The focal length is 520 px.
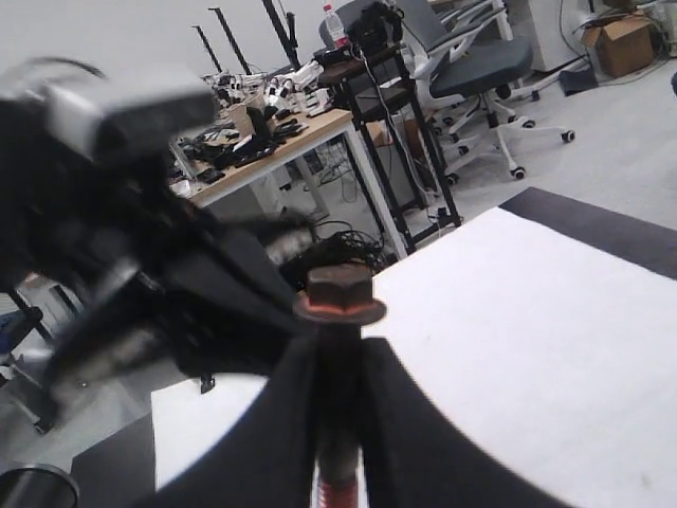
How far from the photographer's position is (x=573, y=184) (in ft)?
7.372

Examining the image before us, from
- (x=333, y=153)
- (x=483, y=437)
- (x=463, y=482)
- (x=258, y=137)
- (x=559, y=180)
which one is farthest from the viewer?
(x=333, y=153)

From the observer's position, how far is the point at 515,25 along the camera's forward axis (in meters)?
3.476

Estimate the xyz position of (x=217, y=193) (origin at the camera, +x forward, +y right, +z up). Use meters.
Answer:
(1.759, -0.412, 0.125)

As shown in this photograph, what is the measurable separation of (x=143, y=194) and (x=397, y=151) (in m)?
2.364

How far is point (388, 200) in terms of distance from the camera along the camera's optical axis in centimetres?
228.0

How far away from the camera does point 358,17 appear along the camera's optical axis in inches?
81.68

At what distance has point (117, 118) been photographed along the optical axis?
204 mm

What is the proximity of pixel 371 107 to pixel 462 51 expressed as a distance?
39.57 inches

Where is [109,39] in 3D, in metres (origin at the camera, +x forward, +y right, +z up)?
(4.131, -1.813, 1.503)

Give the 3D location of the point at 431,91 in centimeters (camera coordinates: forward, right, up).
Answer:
(255.1, 45.1, 67.9)

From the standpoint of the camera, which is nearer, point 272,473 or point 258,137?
point 272,473

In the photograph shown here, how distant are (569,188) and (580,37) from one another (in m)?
1.597

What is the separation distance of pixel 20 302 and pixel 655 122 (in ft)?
10.238

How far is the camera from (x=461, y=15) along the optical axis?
2.854m

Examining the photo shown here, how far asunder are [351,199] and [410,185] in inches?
21.55

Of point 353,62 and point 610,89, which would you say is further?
point 610,89

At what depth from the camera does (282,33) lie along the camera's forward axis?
7.009 ft

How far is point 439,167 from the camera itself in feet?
7.860

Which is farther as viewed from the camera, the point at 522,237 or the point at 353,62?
the point at 353,62

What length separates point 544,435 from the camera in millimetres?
456

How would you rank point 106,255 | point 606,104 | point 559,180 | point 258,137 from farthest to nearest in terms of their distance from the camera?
1. point 606,104
2. point 559,180
3. point 258,137
4. point 106,255

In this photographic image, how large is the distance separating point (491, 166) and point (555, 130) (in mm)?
362
